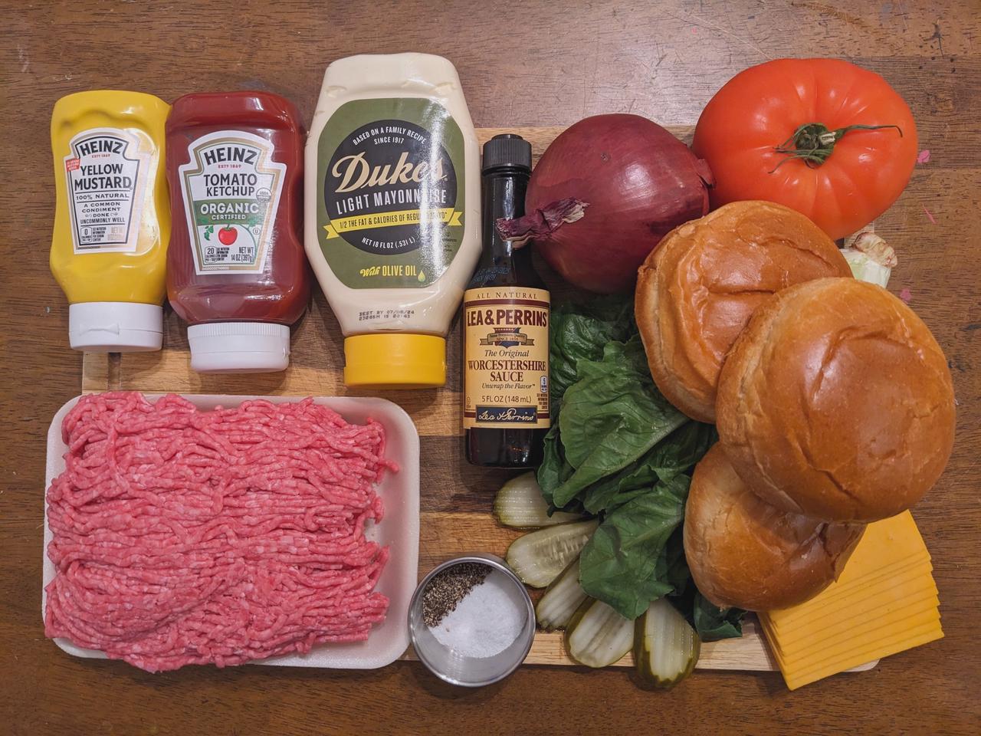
### What's the z-distance of the yellow mustard bottle at pixel (110,217) from the camera, in cm? Format: JSON
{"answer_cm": 44.0}

### What's the camera depth reading for the ground beef at pixel (213,530), in cm? Format: JSON
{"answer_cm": 42.2}

### dist the yellow mustard bottle at pixel (110,217) to the ketchup bottle at pixel (237,228), in cm? Format: JSON
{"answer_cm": 7.1}

### Determine whether the mayonnaise bottle at pixel (392,212) is located at a distance greater than 21 cm from the camera. Format: JSON
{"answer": true}

### Can you tell if the white foam tray at pixel (382,532) is more than 60 cm away from the camera? Format: JSON
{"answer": false}

